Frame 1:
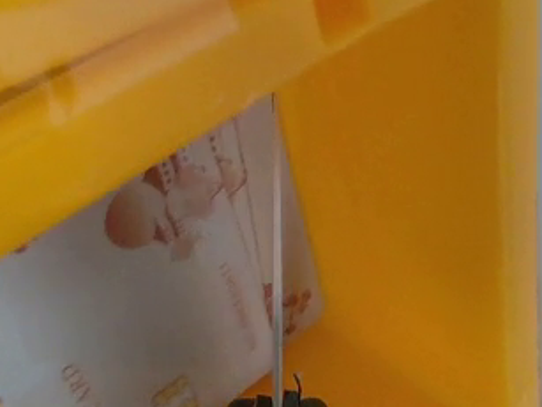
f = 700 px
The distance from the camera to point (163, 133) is 2.5 in.
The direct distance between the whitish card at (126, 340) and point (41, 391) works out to 0.7 in.
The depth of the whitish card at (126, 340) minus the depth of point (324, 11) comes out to 2.5 in.
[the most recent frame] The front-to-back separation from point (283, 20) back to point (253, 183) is 2.7 in.
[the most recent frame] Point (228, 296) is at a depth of 5.7 in.
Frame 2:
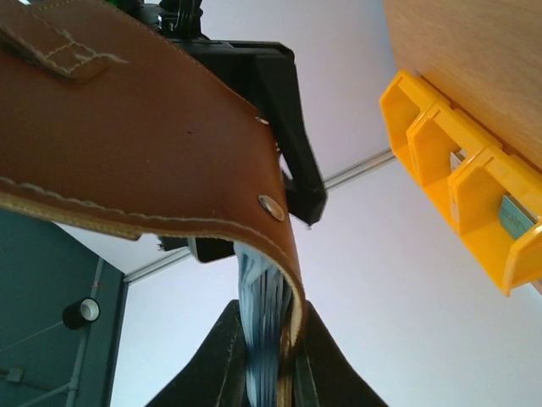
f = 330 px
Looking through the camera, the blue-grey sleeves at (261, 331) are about 3.0 in away.
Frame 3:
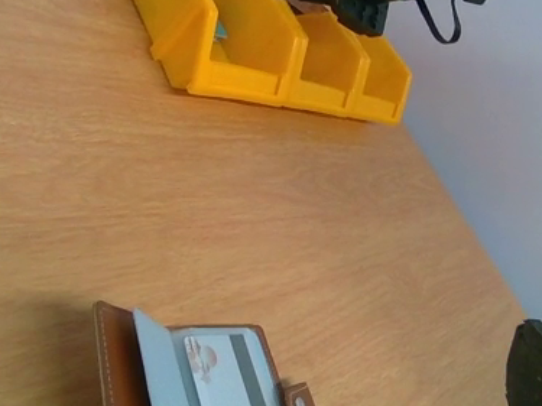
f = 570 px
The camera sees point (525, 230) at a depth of 30.1 in.
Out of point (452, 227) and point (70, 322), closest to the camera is point (70, 322).
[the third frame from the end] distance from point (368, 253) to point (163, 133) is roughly 3.4 in
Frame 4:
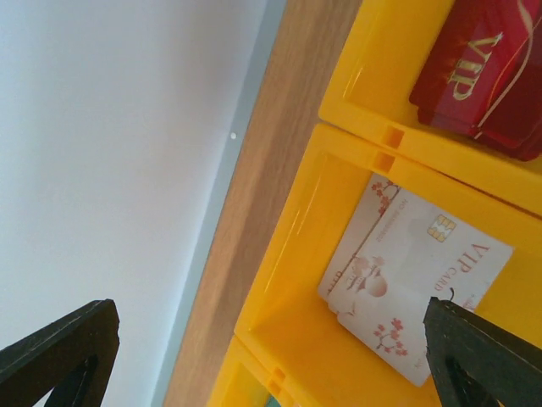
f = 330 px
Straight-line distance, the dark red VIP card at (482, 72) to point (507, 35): 0.6 in.
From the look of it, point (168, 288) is 13.8 in from the camera.
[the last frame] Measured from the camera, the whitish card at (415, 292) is 6.5 in away.
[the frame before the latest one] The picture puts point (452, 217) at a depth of 29.7 in.
